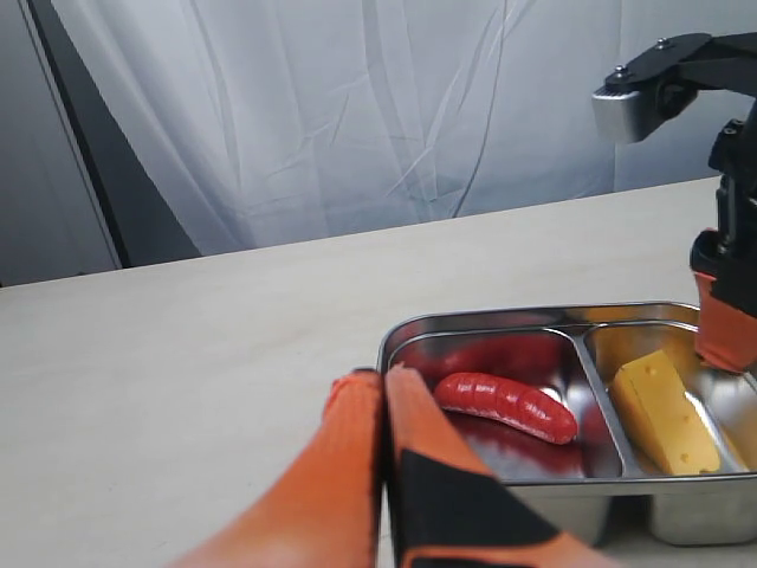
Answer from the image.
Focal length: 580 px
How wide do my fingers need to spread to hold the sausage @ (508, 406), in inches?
1.2 inches

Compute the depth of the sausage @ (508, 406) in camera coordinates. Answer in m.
0.383 meters

